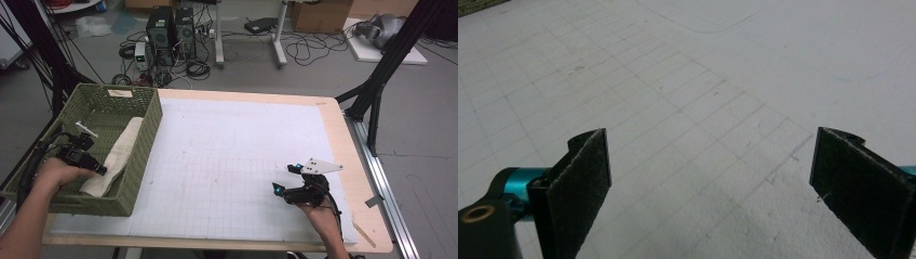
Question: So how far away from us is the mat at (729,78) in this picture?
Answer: 8 inches

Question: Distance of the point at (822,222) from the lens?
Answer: 5 inches

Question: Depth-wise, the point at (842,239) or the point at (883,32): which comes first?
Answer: The point at (842,239)

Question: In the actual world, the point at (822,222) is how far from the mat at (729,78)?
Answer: 5 inches

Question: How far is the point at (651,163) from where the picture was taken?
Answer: 7 inches

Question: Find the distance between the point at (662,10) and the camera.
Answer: 12 inches

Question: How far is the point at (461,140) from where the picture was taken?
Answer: 7 inches

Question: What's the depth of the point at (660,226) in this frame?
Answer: 5 inches

